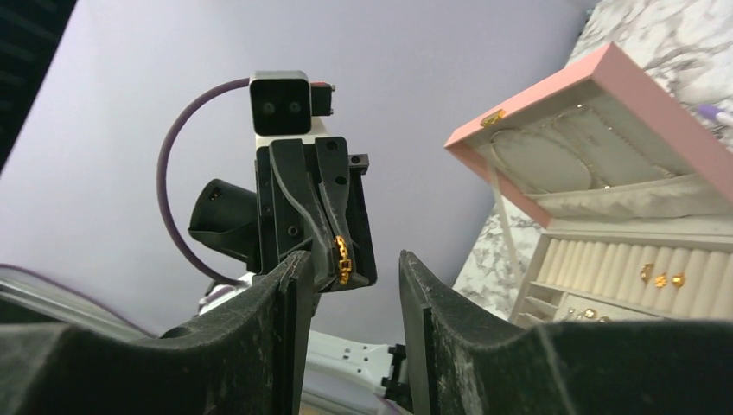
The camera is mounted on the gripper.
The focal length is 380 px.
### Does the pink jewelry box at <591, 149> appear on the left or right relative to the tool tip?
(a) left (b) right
b

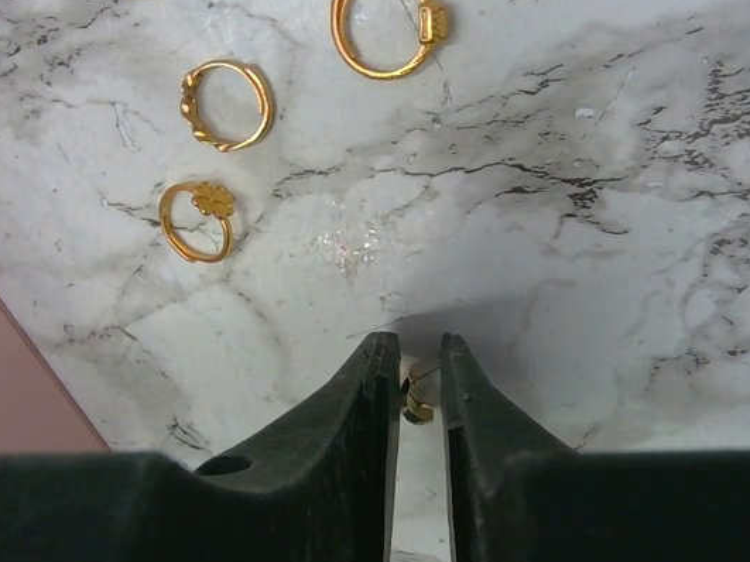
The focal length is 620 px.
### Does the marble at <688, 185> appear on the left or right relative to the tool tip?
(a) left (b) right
b

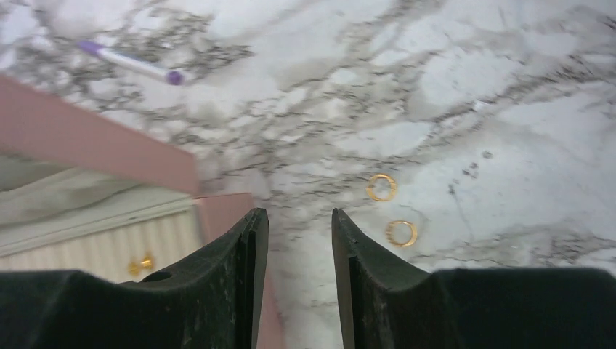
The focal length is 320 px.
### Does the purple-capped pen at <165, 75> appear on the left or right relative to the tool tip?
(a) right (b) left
b

